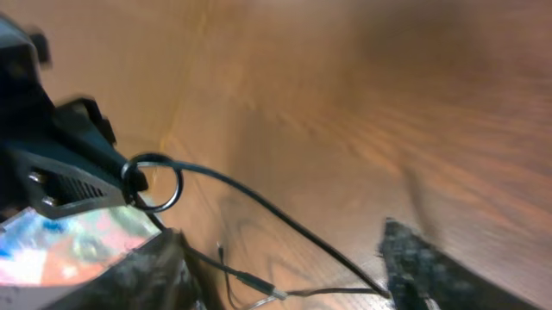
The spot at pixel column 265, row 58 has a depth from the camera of 23 inches.
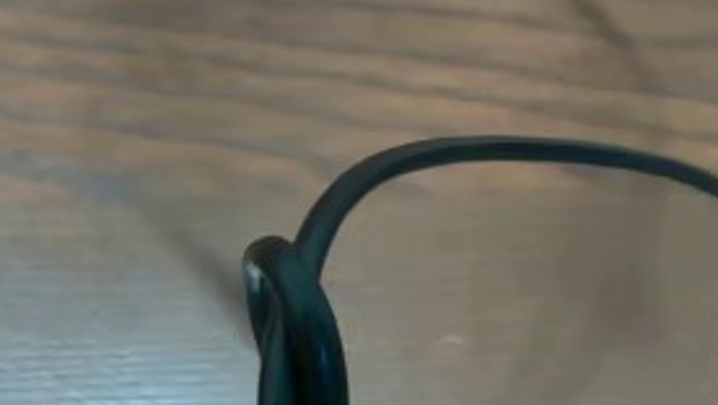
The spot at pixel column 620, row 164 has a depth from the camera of 13 inches.
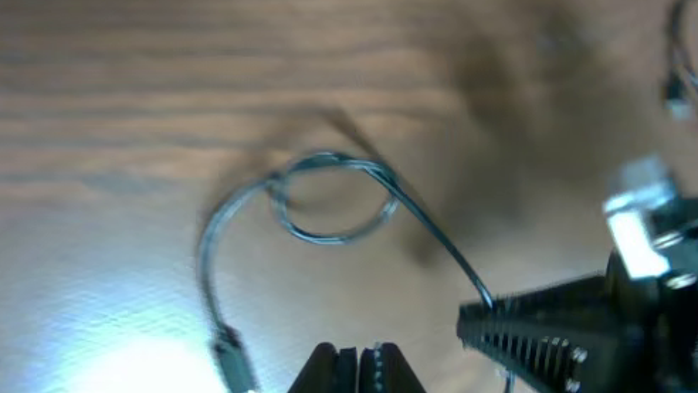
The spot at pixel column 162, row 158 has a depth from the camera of 9 inches.
